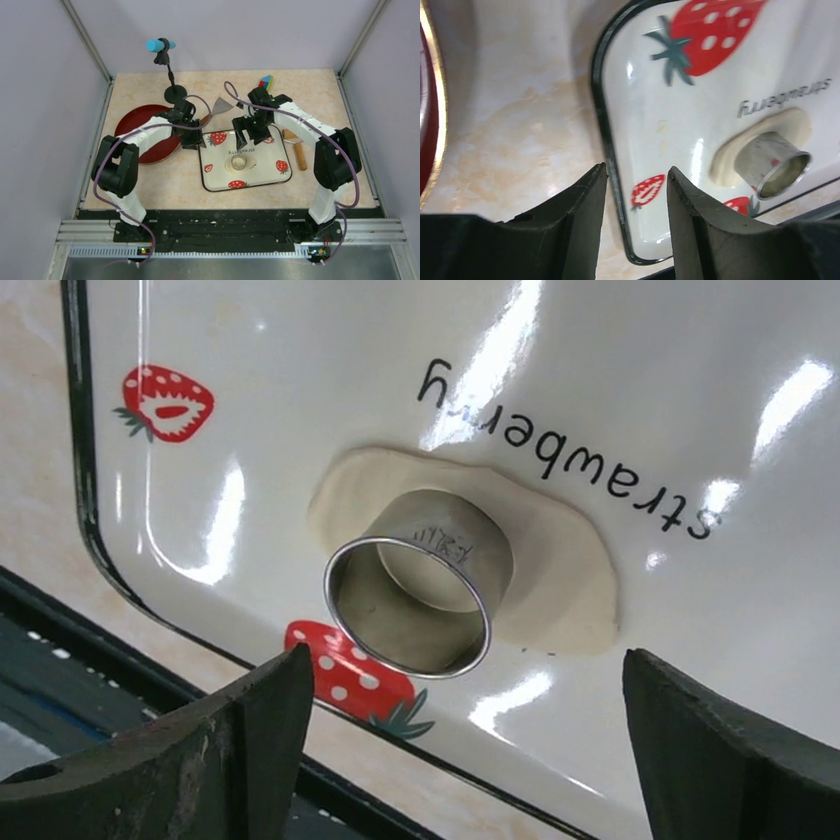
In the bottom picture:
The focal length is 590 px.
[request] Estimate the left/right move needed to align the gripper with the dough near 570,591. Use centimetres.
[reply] right 4
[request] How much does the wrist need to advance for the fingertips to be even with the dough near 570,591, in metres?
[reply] 0.06
